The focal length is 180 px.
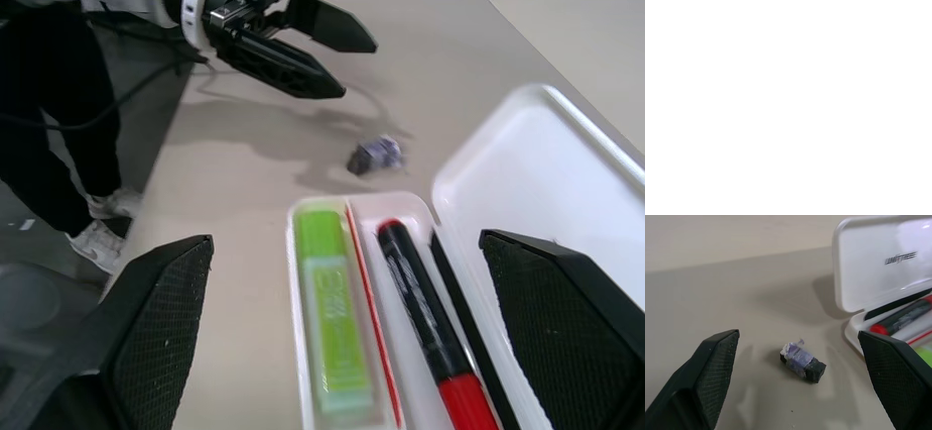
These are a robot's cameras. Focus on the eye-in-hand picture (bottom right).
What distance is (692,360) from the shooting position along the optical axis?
0.064 meters

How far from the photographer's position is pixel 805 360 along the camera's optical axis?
13.4 cm

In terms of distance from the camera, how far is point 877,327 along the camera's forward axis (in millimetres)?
169

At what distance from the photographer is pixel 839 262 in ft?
0.540

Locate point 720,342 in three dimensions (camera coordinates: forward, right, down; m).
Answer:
(0.076, -0.029, 0.008)

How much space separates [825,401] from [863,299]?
0.385 feet

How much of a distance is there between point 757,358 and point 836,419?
0.073 meters

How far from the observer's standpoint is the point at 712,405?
6.6 centimetres

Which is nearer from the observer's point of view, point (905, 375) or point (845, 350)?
point (905, 375)

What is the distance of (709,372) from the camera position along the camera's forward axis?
2.57 inches

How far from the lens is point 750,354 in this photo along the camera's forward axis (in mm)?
147

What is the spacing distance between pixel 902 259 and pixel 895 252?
0.014 m

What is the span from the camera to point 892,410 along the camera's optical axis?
0.231 ft

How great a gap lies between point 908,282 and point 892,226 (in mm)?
71

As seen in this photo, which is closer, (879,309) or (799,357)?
(799,357)

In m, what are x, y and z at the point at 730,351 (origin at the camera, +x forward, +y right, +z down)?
(0.088, -0.029, 0.014)

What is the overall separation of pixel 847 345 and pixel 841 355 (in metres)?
0.016

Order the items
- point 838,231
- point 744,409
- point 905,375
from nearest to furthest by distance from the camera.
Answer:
point 905,375 → point 744,409 → point 838,231

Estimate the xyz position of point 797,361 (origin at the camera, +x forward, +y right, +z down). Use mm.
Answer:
(132, 7, 29)

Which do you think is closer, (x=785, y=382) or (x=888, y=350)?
(x=888, y=350)

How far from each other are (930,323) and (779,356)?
161 mm

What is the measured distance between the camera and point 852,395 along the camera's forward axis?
12.6cm

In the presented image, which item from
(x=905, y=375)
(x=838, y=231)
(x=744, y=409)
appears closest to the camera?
(x=905, y=375)
